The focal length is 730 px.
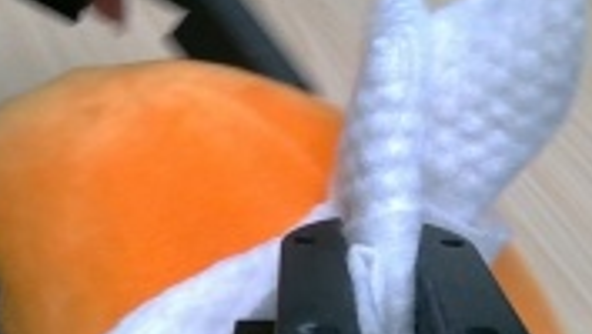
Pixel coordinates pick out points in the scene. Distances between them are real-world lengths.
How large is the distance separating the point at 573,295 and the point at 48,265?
0.744 feet

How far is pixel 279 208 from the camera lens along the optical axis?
0.356ft

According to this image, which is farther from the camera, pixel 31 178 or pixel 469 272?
pixel 31 178

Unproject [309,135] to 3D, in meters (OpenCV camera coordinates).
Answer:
(0.002, -0.005, 0.120)

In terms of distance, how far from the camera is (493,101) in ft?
0.362

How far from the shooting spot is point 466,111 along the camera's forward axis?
0.362 ft

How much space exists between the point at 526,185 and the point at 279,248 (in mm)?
251

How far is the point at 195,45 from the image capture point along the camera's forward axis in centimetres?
17.3

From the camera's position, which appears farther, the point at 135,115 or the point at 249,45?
the point at 249,45

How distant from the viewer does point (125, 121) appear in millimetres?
113

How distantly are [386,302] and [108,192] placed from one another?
0.044 m

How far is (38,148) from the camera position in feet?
0.371

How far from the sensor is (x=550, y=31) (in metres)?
0.116

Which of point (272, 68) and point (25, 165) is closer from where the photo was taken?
point (25, 165)

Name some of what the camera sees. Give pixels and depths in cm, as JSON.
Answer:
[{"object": "limp wipe", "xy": [459, 78], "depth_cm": 11.2}]

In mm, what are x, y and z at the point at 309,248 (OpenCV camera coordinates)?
(2, 10, 91)

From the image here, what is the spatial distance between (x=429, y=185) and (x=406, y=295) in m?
0.025

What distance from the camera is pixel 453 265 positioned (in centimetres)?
8.8
